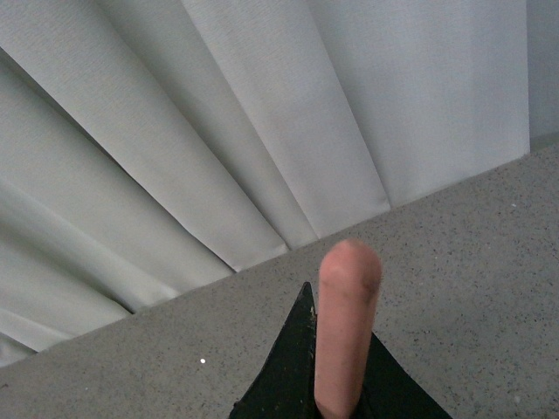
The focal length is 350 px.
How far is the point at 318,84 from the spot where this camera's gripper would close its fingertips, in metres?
0.235

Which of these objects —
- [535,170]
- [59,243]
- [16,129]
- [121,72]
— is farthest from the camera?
[59,243]

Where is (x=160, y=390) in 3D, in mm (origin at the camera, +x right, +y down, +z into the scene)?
(-142, 210, 409)

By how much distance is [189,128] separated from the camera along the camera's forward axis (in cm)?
32.3

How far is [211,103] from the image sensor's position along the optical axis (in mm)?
321

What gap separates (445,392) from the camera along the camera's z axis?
0.283 meters

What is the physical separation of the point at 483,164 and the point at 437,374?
0.764 ft

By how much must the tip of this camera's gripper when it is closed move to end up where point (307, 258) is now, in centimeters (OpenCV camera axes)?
(2.7, 3.3, 33.0)

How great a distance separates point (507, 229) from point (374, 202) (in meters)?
0.136

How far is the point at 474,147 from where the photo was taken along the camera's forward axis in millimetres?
367

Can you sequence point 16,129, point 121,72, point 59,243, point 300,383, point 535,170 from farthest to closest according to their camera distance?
point 59,243 → point 535,170 → point 16,129 → point 121,72 → point 300,383

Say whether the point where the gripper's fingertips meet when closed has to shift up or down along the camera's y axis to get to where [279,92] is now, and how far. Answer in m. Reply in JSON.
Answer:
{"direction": "up", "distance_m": 0.123}

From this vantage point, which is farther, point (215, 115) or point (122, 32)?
point (215, 115)

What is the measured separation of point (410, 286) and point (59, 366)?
50.9 cm

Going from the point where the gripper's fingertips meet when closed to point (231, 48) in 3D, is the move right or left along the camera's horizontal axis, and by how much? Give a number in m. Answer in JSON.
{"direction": "left", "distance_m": 0.044}

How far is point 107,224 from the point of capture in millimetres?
376

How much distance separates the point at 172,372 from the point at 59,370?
21.6 cm

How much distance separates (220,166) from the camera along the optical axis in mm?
358

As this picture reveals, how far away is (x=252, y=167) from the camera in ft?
1.222

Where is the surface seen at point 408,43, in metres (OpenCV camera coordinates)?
(0.110, -0.147, 0.296)

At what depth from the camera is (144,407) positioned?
0.404 m

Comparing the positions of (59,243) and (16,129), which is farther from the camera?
(59,243)

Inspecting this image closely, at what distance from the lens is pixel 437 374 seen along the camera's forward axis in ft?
0.962

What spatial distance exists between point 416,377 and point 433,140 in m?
0.235

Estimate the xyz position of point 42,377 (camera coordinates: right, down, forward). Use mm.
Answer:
(-354, 245, 513)

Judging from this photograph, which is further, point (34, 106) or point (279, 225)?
point (279, 225)

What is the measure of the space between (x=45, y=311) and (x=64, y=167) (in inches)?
10.60
